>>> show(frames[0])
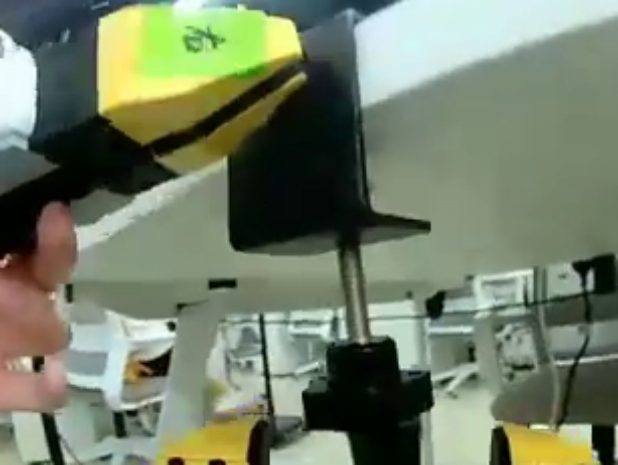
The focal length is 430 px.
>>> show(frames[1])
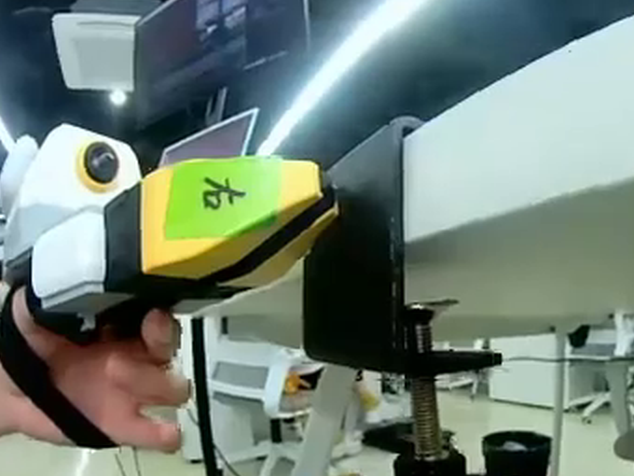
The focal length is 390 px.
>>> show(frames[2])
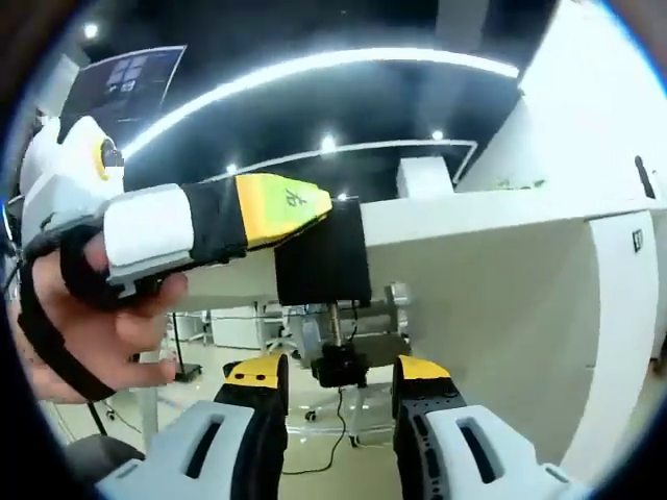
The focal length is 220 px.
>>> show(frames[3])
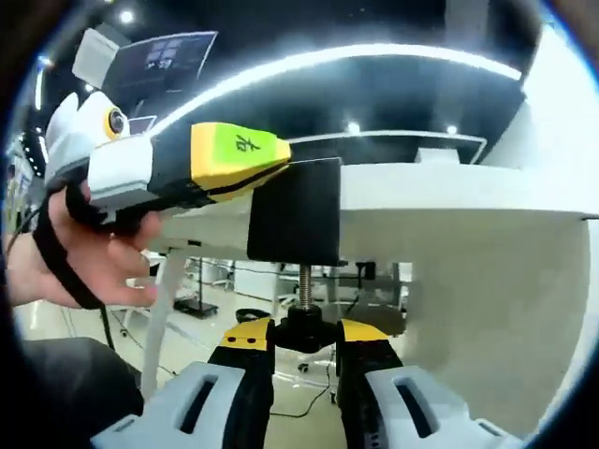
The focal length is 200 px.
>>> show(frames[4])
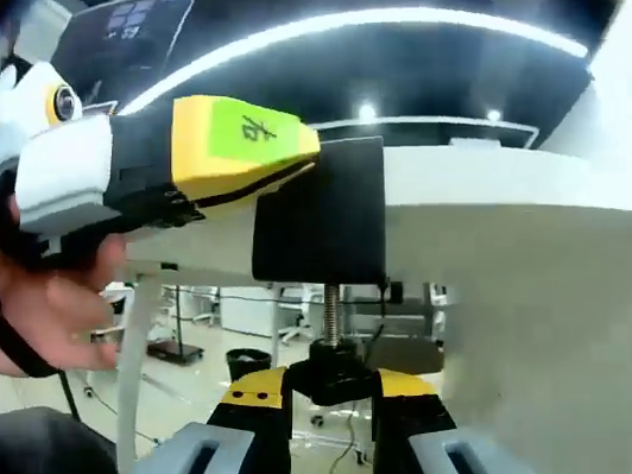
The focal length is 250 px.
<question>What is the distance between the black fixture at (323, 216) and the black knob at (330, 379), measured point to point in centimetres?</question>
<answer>6.7</answer>
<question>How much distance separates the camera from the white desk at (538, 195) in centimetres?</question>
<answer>6.7</answer>
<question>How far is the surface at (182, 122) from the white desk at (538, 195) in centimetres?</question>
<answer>12.3</answer>
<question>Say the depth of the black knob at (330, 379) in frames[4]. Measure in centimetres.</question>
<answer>9.2</answer>
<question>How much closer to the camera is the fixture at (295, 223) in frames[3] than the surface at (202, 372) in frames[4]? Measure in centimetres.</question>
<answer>129.5</answer>
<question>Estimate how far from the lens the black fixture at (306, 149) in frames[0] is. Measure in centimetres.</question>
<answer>10.5</answer>
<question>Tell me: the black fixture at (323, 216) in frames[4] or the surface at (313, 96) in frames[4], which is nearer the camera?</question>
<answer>black fixture at (323, 216) in frames[4]</answer>
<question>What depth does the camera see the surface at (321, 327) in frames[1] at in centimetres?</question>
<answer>10.5</answer>
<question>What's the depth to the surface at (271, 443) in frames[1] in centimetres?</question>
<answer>156.7</answer>
